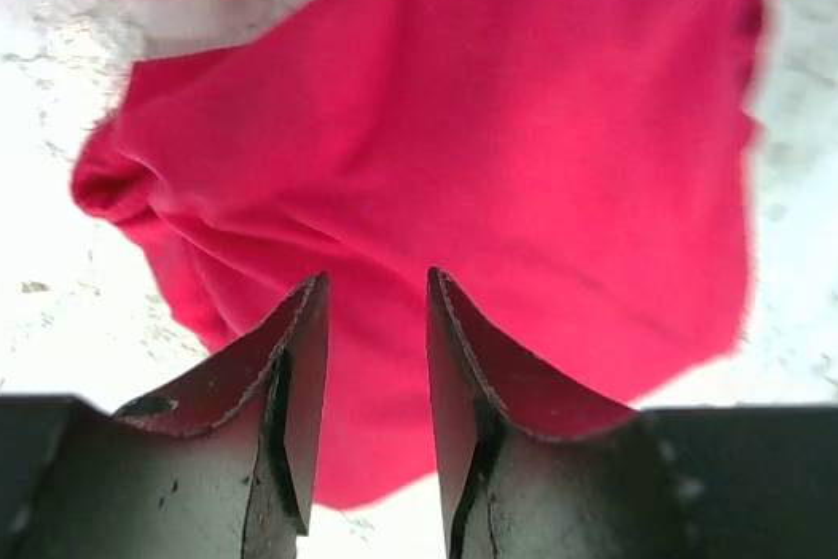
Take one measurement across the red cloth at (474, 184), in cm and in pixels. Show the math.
True span ≈ 21.5 cm
Opposite edges: (172, 307), (750, 74)
Apparent span = √((750 - 172)² + (307 - 74)²) = 623 px
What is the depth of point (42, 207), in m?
0.200
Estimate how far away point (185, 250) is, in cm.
20.3
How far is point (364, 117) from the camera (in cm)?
18.8
